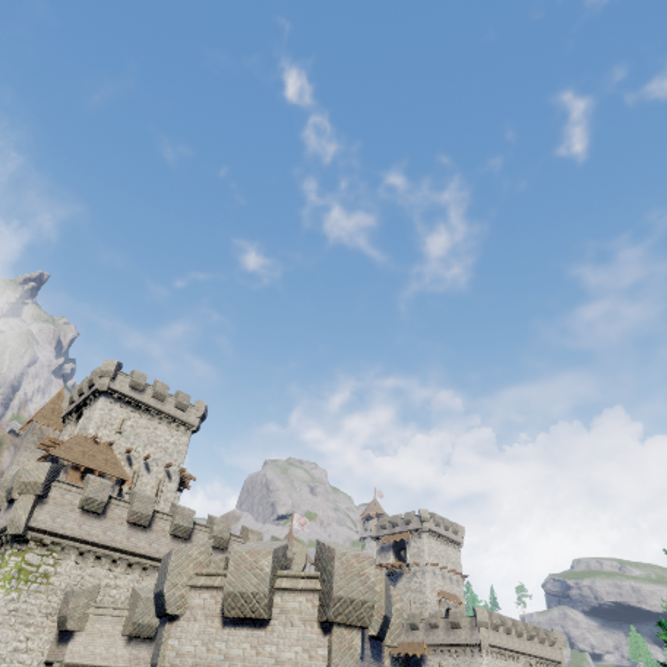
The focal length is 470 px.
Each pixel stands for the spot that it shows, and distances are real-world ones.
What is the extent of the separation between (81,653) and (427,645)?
156ft

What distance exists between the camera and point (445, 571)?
2745 inches

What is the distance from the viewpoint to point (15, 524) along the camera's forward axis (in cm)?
2370

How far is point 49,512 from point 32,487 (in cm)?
167

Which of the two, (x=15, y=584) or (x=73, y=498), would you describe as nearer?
(x=15, y=584)

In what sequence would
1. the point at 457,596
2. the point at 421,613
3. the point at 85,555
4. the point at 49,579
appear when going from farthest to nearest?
the point at 457,596 → the point at 421,613 → the point at 85,555 → the point at 49,579

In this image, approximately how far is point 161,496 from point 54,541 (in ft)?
60.8

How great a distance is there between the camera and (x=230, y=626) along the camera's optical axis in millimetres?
12532

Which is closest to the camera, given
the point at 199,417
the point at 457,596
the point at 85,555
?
the point at 85,555

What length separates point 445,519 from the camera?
73774mm

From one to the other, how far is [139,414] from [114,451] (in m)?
4.37

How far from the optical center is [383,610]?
45.7 feet

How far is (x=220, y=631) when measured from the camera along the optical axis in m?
12.5

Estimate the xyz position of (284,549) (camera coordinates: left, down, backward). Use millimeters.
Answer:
(1545, 6860, -14001)

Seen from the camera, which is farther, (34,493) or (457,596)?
(457,596)

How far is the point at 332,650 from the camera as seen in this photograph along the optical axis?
11.5 metres

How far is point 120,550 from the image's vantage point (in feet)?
87.8

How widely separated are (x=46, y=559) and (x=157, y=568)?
6.58 metres

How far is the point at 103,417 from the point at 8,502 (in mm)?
16291

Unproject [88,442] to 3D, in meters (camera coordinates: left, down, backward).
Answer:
(21.41, 9.94, -39.37)

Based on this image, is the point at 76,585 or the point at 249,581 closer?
the point at 249,581

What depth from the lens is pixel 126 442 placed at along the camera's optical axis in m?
42.6

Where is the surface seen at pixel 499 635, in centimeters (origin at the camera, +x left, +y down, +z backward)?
(-1963, 3649, -5367)
